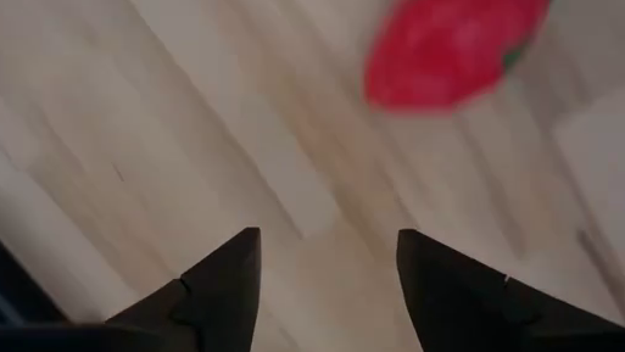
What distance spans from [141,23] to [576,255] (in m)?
0.212

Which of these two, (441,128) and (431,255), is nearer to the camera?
(431,255)

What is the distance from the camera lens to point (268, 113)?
168 mm

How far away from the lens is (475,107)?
165mm

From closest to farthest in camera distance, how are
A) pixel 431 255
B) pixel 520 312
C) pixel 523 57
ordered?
1. pixel 520 312
2. pixel 431 255
3. pixel 523 57

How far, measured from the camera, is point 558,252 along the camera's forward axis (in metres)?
0.175

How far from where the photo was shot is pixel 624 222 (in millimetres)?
171

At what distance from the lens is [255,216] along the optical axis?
0.578 feet

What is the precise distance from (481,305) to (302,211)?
112 millimetres

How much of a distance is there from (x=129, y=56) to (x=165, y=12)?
24mm

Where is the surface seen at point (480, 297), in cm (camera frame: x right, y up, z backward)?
(2.9, -2.1, -6.9)

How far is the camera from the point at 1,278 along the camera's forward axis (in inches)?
7.26

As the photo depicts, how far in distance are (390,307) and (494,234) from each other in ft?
0.185

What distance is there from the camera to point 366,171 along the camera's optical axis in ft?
0.561

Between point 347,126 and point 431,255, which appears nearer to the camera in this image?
point 431,255

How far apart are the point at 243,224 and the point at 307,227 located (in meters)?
0.029

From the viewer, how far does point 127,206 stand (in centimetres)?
17.7

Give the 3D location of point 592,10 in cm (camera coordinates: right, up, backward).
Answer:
(10.9, 6.4, -15.6)

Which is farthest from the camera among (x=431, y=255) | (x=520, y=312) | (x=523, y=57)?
(x=523, y=57)

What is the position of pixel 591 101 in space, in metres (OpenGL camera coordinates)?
(0.113, 0.030, -0.163)

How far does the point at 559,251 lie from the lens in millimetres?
175
